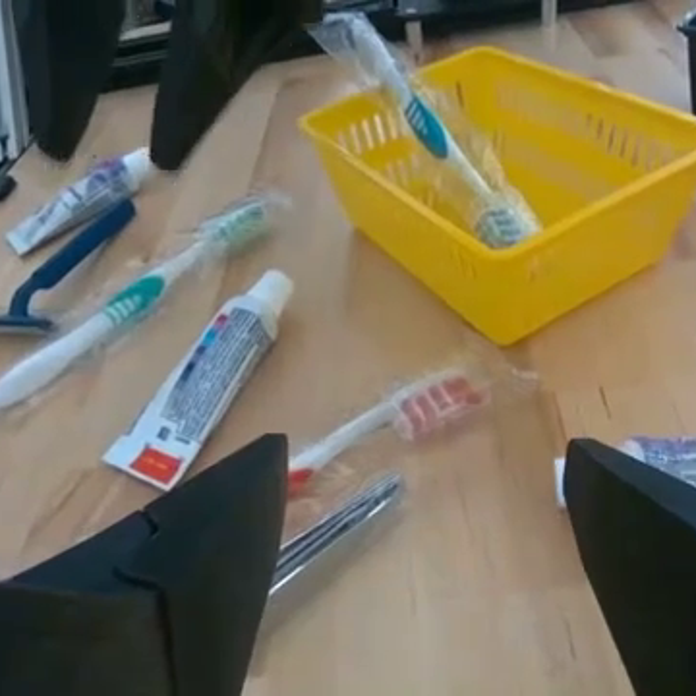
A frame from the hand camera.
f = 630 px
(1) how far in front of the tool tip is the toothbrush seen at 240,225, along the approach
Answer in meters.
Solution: about 0.231 meters
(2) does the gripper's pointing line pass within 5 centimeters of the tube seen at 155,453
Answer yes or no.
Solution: no
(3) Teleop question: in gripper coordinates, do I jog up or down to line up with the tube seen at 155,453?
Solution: down
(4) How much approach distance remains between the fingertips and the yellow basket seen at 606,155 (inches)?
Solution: about 7.6 inches
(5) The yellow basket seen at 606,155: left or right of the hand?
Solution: right
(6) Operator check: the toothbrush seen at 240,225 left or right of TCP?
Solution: left
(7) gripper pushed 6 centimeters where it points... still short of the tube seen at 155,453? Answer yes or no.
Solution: yes
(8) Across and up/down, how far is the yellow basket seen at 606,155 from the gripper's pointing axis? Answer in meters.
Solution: right 0.089 meters, then up 0.040 meters
